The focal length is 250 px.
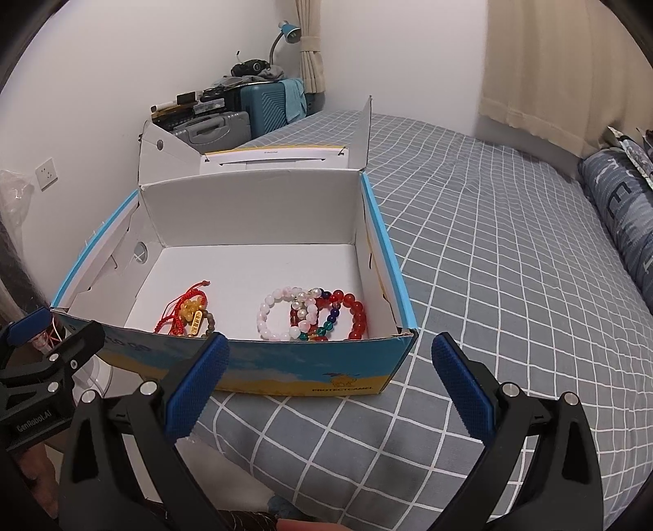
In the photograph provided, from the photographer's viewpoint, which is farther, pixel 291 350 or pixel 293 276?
pixel 293 276

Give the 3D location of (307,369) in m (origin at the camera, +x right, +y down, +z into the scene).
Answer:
(-0.018, 0.071, 0.163)

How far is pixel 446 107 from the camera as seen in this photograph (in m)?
0.94

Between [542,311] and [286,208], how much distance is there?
407 mm

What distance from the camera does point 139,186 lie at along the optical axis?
0.921 ft

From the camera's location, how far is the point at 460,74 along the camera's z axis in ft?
2.62

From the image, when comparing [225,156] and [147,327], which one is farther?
[225,156]

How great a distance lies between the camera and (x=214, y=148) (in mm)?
826

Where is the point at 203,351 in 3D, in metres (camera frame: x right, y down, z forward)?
(-0.050, 0.033, 0.084)

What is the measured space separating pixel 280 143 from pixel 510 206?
0.82 m

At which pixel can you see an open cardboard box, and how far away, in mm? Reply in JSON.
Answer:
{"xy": [309, 368], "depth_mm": 162}

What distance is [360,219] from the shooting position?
30.8 centimetres

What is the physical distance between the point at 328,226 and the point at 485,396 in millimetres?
314

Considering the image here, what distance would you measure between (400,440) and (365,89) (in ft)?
4.61

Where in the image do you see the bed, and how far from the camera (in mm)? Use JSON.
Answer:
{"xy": [490, 253], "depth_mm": 384}

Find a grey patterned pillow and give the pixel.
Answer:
(624,212)

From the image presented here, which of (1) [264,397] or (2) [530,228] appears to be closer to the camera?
(1) [264,397]

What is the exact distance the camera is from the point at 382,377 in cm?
18.4

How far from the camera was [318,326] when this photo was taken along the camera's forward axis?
25.7 centimetres

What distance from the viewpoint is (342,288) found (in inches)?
12.40
